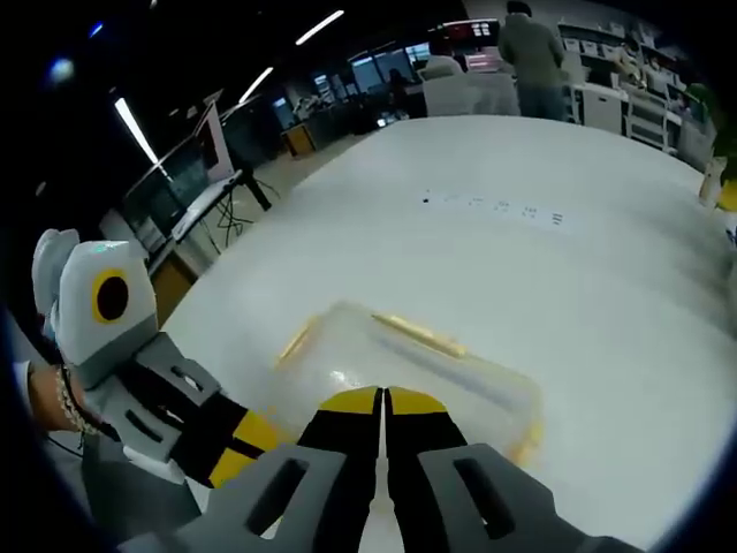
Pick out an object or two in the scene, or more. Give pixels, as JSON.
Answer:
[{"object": "clear container", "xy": [403, 375]}]

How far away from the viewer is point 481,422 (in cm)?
15.6

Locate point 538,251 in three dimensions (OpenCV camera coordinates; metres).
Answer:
(0.185, -0.033, 0.238)

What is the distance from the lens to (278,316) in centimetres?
32.0

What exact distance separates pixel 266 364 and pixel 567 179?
21.49 inches

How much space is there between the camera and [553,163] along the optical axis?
0.346 metres

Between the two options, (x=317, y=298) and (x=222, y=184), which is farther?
(x=222, y=184)

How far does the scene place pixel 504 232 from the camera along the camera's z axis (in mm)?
277

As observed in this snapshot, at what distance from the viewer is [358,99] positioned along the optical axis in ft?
12.707

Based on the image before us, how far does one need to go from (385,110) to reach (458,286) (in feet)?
16.144

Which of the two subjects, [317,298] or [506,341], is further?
[317,298]

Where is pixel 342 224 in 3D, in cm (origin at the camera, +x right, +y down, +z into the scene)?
(-6.4, -10.0, 42.2)

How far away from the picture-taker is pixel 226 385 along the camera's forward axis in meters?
0.268

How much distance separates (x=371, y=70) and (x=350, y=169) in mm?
4647

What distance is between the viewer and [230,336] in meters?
0.330

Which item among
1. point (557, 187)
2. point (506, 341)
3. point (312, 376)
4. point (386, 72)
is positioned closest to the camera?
point (506, 341)

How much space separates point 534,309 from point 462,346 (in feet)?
0.266

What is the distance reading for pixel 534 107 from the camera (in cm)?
147.2
